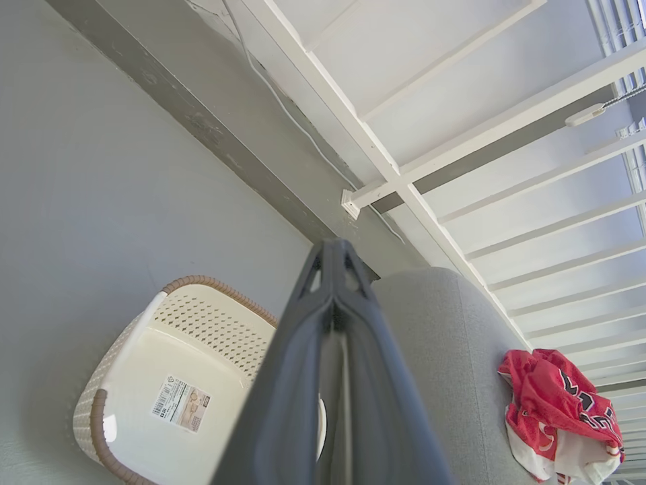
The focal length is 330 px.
Q1. Find the distance between the spot at pixel <518, 392> and the camera.
A1. 528 mm

Q2. Find the distance between the seat at <448, 351> and the camera.
A2. 573 mm

Q3. Find the distance between the spot at pixel <93, 59> and the camera.
A3. 550 mm

Q4. Find the distance between the spot at pixel <488, 236> and the camera.
A4. 1173 mm

Q5. Find the distance between the spot at pixel <303, 118> and the camera.
A5. 936 mm

Q6. Find the distance between the spot at pixel <639, 260> and the camera.
A6. 1104 mm

